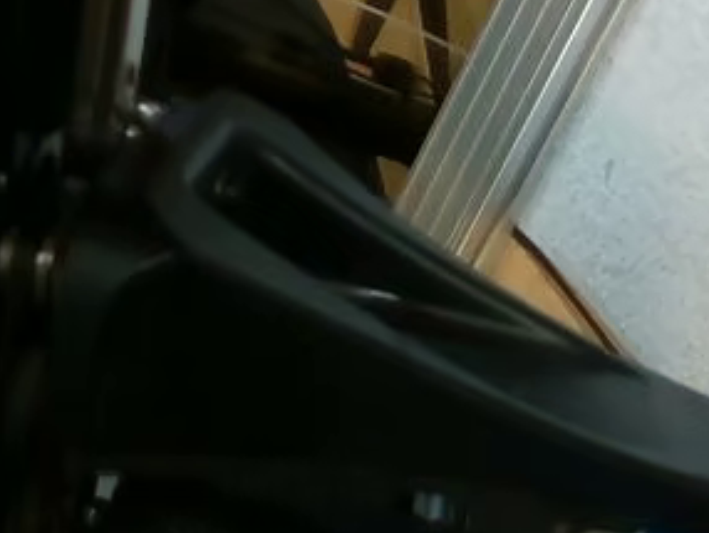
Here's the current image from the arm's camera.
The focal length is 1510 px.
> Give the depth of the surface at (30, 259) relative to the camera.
I'd say 14.5 cm.
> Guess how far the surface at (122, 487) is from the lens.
Approximately 15.3 cm.
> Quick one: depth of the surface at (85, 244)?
Around 14.4 cm.
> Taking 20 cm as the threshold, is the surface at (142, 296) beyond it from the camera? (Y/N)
N
